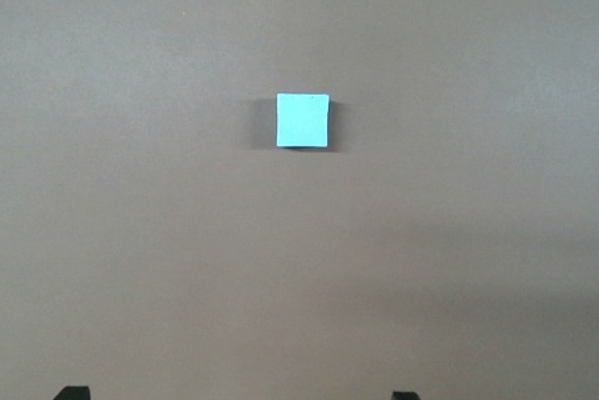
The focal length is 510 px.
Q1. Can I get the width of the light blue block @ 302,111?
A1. 6cm

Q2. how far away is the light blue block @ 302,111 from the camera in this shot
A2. 59cm

